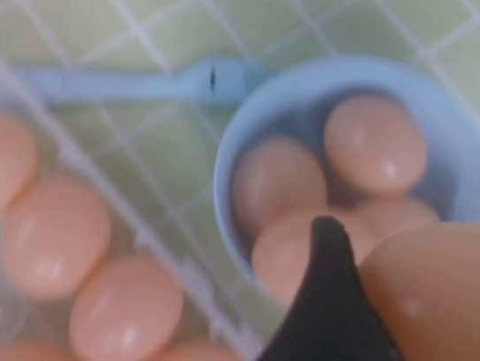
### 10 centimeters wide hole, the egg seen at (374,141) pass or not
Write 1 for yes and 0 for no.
1

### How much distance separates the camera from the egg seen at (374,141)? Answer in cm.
24.0 centimeters

